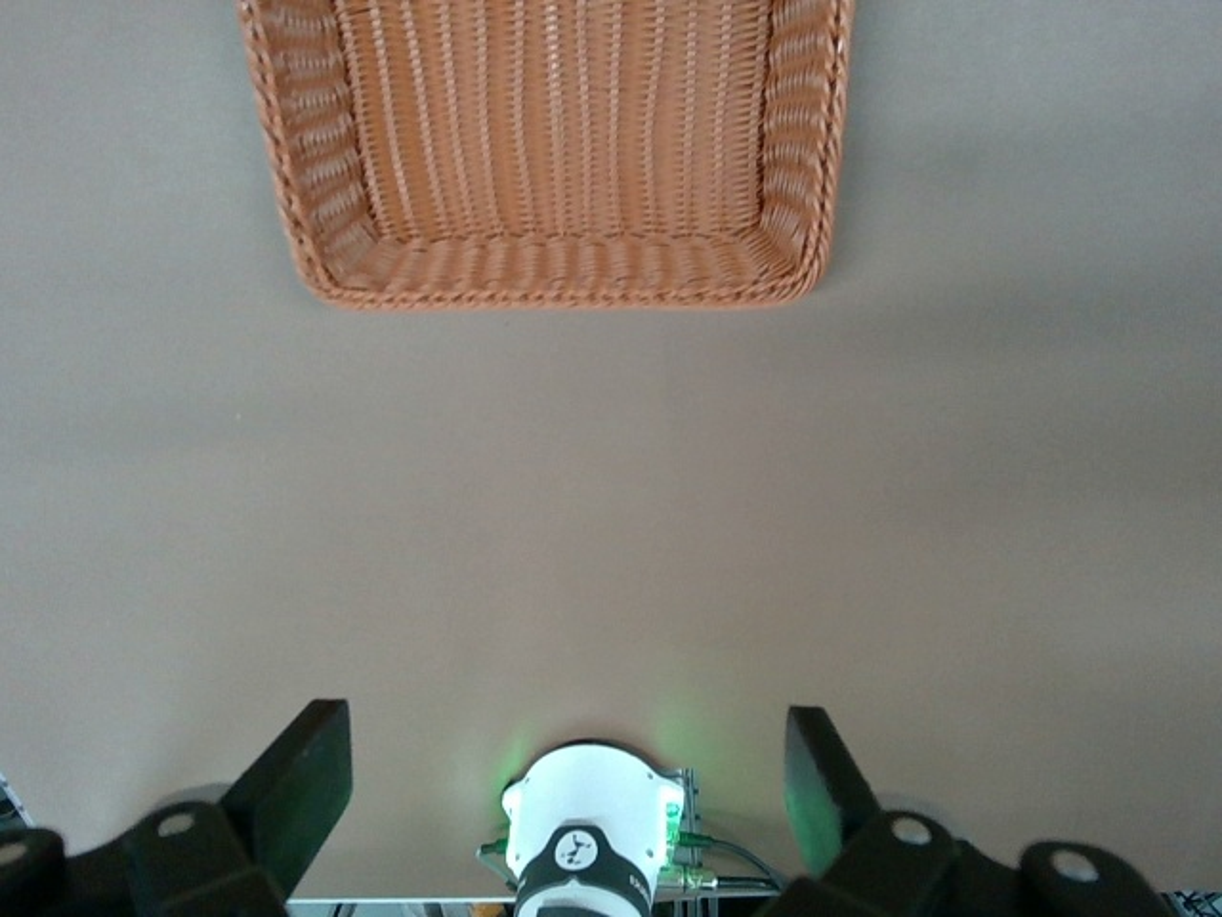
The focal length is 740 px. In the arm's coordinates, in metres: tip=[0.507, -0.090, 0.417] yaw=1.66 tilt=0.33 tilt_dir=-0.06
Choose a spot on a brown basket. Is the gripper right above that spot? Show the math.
Brown basket: at (472, 151)
Where the gripper would land: (630, 321)
Error right in the picture: about -0.106 m
Error up in the picture: about 0.119 m
Picture right, in the arm's axes = (cos(yaw), sin(yaw)) = (cos(1.66), sin(1.66)) = (-0.089, 0.996)
Picture up, in the arm's axes = (-sin(yaw), cos(yaw)) = (-0.996, -0.089)
Move = error right * picture right + error up * picture up = -0.106 * (-0.089, 0.996) + 0.119 * (-0.996, -0.089) = (-0.109, -0.116) m
New position = tip + move = (0.507, -0.090) + (-0.109, -0.116) = (0.398, -0.206) m
Length of the move = sqrt((-0.109)^2 + (-0.116)^2) = 0.159 m
Lined up (within 0.02 m)? 0.159 >= 0.02, so no
